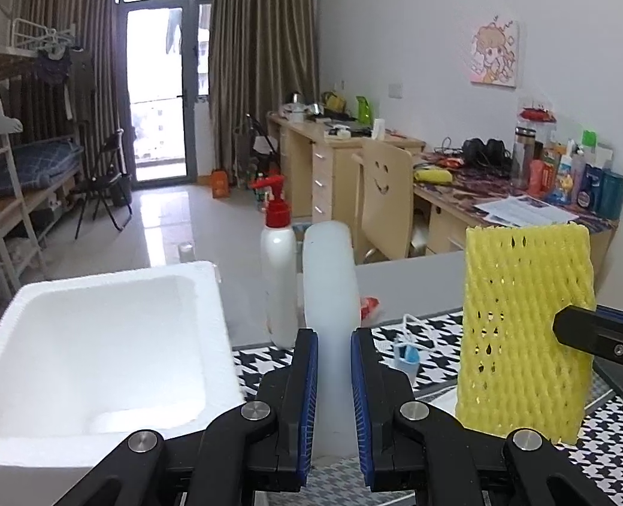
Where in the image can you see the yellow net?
(522, 337)

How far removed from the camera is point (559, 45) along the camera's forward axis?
98.1cm

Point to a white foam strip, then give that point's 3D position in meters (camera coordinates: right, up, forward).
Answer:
(327, 295), at (0.006, -0.016, 0.136)

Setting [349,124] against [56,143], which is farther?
[56,143]

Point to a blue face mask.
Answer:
(409, 356)

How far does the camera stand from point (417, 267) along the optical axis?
62.1 cm

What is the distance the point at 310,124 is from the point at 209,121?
1585mm

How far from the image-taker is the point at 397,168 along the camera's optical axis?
1.169 m

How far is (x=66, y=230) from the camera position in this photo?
2.647 m

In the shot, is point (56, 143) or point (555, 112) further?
point (56, 143)

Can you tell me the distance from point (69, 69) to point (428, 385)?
3242mm

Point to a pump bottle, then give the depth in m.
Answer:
(280, 283), 0.397 m

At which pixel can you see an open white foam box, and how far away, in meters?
[103,349], 0.267 meters

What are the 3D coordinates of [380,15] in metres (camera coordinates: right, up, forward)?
(0.466, 1.672, 2.183)

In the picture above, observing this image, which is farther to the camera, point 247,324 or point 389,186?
point 389,186

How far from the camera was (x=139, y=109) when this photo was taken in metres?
3.395

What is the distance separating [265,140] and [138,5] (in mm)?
2135

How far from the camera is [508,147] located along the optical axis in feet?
4.515

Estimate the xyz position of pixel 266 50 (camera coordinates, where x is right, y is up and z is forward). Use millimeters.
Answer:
(-480, 2063, 3346)

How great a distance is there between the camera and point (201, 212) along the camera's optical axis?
301.5 cm

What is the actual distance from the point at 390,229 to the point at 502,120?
734mm

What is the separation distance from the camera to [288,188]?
2.841 m
